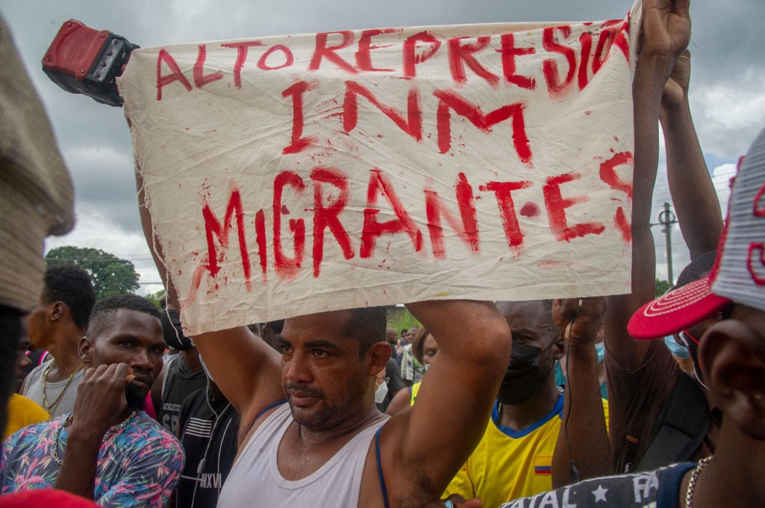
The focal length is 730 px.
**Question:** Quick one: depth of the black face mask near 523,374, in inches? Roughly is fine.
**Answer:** 66

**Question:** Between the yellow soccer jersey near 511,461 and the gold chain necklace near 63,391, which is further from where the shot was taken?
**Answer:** gold chain necklace

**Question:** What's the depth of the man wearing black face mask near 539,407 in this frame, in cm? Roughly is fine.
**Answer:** 167

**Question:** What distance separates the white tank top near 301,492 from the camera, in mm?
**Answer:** 1315

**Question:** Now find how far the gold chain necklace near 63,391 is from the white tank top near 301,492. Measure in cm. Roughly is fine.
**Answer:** 104

